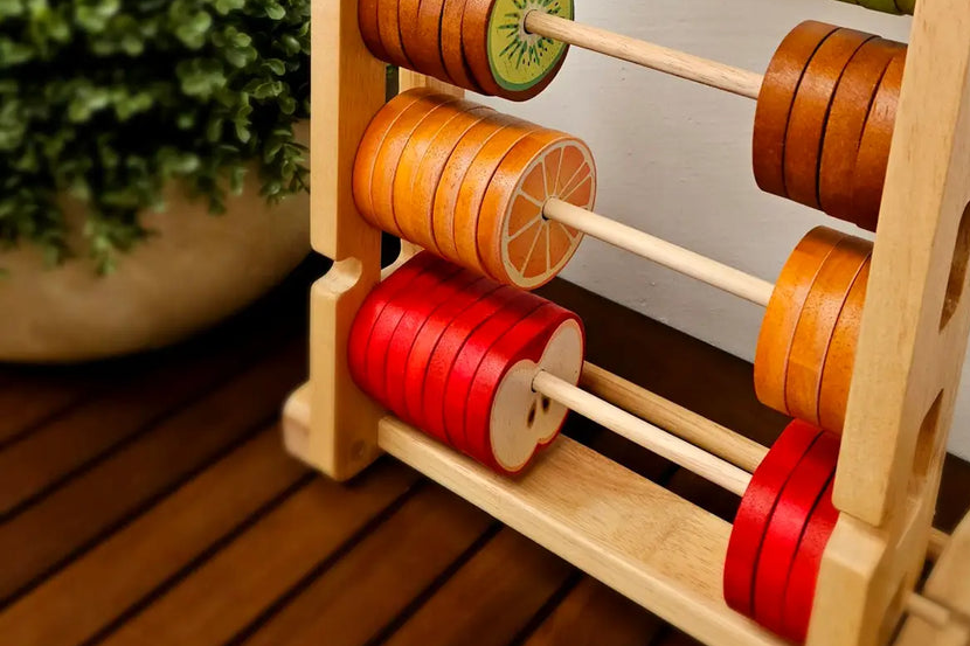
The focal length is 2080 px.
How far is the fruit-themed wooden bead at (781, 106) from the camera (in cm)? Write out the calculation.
Edge pixels: (811, 20), (765, 192)
True span ≈ 4.2 cm
Span in the image = √((811 - 765)² + (192 - 20)²) = 178 px
Depth = focal length × true span / span in the image = 2080 × 4.2 / 178 = 49.1 cm
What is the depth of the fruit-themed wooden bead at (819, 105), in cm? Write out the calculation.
Edge pixels: (845, 28), (796, 201)
True span ≈ 4.2 cm
Span in the image = √((845 - 796)² + (201 - 28)²) = 180 px
Depth = focal length × true span / span in the image = 2080 × 4.2 / 180 = 48.5 cm
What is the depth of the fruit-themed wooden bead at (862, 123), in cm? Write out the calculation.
Edge pixels: (876, 37), (844, 221)
True span ≈ 4.4 cm
Span in the image = √((876 - 844)² + (221 - 37)²) = 187 px
Depth = focal length × true span / span in the image = 2080 × 4.4 / 187 = 48.9 cm
